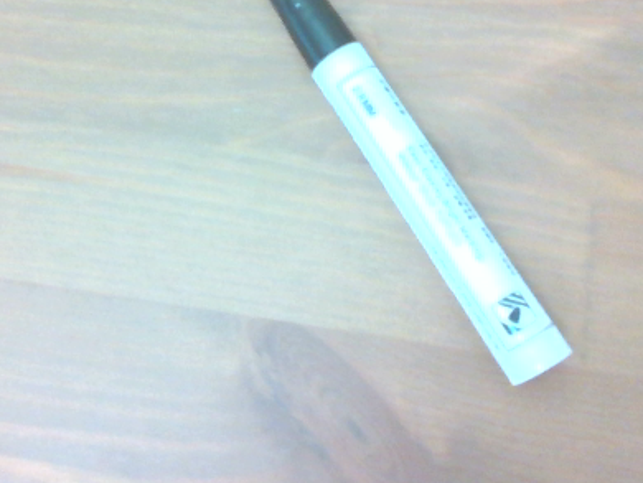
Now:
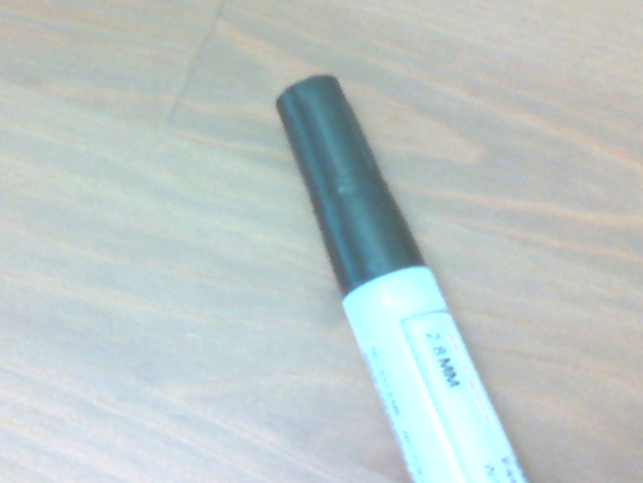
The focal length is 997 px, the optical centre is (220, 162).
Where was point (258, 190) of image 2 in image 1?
[255, 10]
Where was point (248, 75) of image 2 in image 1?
out of view
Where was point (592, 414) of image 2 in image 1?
[482, 99]
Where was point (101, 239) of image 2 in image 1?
[163, 64]
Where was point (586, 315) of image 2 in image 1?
[470, 42]
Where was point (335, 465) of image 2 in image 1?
[338, 164]
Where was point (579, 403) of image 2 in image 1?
[473, 95]
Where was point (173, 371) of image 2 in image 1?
[229, 133]
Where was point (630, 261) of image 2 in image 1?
[492, 3]
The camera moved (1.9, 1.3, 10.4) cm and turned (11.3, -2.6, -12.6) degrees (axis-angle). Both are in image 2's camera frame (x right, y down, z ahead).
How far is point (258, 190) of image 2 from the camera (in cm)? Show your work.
Same point in image 1: (255, 10)
Lens distortion: small
Without the rotation = (255, 10) rotated by (-11.3, 2.6, 12.6) degrees = (310, 222)
Shift in x = 310 - 258 = 52 px
Pixels from centre = 310 - 220 = 90 px
Depth = (focal length * move right - pixels from centre * move ahead) / shift = (997 * 1.9 - 90 * 10.4) / 52 = (1894.3 - 936) / 52 = 958.3 / 52 = 18.4 cm
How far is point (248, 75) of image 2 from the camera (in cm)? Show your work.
Same point in image 1: out of view, so can't triangulate
Depth by eye: about 19.8 cm
